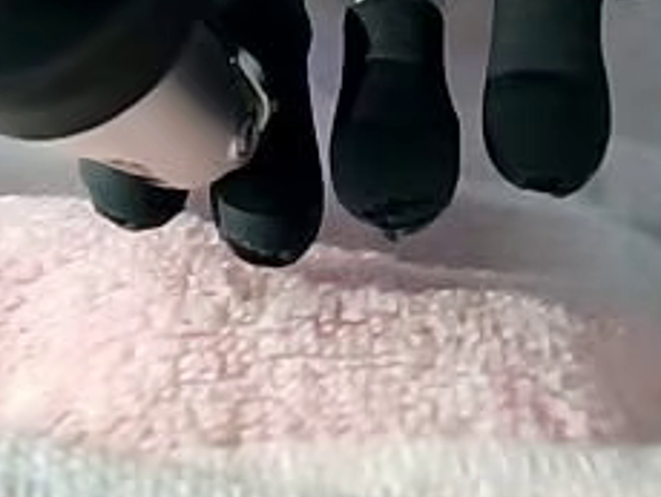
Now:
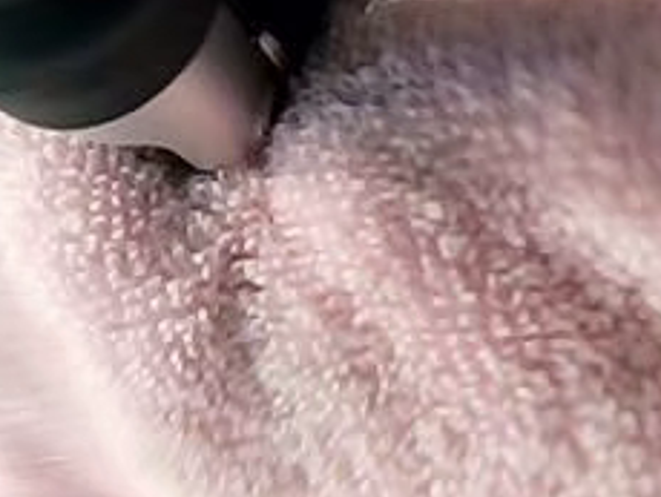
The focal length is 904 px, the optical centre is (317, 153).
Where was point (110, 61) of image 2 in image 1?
on the gripper
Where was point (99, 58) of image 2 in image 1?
on the gripper
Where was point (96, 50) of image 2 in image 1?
on the gripper
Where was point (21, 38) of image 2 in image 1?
on the gripper
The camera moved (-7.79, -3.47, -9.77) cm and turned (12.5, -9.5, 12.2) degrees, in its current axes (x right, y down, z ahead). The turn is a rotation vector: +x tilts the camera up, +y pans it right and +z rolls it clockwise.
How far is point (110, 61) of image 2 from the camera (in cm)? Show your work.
In image 1: it moves with the camera, so can't triangulate
Depth by eye ≈ 9.2 cm
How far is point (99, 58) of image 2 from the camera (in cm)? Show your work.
In image 1: it moves with the camera, so can't triangulate
Depth by eye ≈ 9.1 cm
